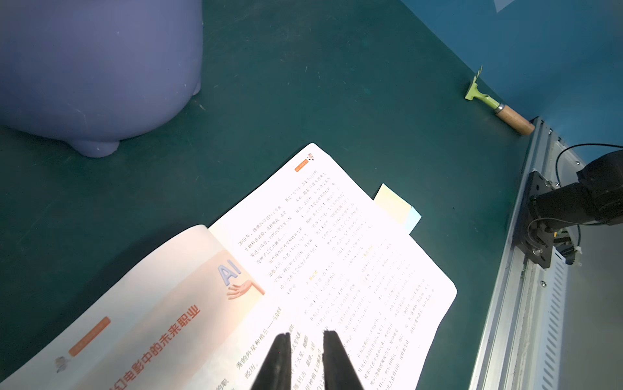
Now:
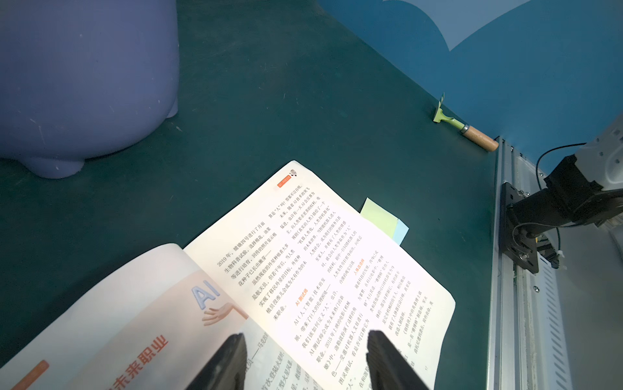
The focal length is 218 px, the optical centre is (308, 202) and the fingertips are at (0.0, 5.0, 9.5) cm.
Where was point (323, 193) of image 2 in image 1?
[338, 179]
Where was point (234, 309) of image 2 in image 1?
[253, 286]
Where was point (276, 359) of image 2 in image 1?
[287, 330]
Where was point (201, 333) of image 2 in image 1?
[226, 306]
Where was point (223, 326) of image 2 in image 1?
[244, 300]
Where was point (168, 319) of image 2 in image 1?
[200, 292]
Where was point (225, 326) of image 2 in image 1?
[246, 300]
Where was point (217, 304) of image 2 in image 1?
[239, 281]
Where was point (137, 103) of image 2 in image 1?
[166, 89]
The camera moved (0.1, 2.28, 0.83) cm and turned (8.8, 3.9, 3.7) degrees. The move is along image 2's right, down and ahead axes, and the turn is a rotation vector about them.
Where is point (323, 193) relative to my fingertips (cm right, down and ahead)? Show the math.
In image 1: (338, 179)
Lens distortion: small, but non-square pixels can throw off triangulation
Depth by eye: about 26.4 cm
Right of the camera = (x - centre x) * depth / focal length = (323 - 308) * 26.4 / 218 = 1.8 cm
Down from the camera = (y - centre y) * depth / focal length = (193 - 202) * 26.4 / 218 = -1.1 cm
Offset = (right, down, depth) - fingertips = (1.8, -1.1, 26.4) - (0.0, 5.0, 9.5) = (1.8, -6.1, 16.9) cm
Is that point where the fingertips would close? no
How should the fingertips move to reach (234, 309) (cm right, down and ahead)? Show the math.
In image 1: (253, 286)
Lens distortion: small
Corrected for the turn = (253, 286) rotated by (-8.8, -3.9, -3.7) degrees = (239, 334)
Shift in y = 334 - 309 = 25 px
Pixels from centre = 334 - 202 = 132 px
Depth = (focal length * move down - pixels from centre * move ahead) / shift = (218 * 2.28 - 132 * 0.83) / 25 = (497.04 - 109.56) / 25 = 387.48 / 25 = 15.5 cm
Right of the camera: about -5.2 cm
Down from the camera: about 7.1 cm
Offset = (right, down, depth) - fingertips = (-5.2, 7.1, 15.5) - (0.0, 5.0, 9.5) = (-5.2, 2.1, 6.0) cm
Is that point where the fingertips would close? no
